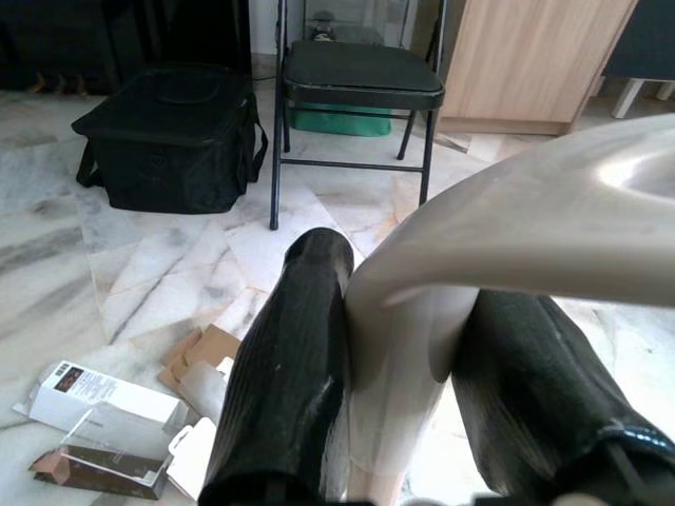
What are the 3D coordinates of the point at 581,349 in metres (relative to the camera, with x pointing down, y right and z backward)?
(0.017, 0.039, -0.067)

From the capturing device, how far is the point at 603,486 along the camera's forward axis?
0.069m

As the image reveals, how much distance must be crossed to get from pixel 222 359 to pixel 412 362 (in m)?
0.811

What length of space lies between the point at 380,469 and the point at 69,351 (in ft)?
2.968

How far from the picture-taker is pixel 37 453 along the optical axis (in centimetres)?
68.2

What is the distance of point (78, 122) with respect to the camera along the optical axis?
994 millimetres

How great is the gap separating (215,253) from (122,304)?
23.6 centimetres

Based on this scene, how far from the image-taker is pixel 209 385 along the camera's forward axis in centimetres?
75.5

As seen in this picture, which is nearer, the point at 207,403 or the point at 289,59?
the point at 207,403

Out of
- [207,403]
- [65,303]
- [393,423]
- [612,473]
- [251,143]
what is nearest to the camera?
[612,473]

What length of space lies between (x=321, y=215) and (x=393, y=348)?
1133 mm

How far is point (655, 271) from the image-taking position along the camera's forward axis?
0.065 metres

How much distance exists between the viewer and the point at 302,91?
89.4 cm

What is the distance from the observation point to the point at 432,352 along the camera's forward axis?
0.235 feet

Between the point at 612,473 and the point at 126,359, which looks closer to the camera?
the point at 612,473

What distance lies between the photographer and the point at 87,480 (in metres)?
0.633

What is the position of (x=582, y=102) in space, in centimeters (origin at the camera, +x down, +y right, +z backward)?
(-52.0, 90.0, -155.7)
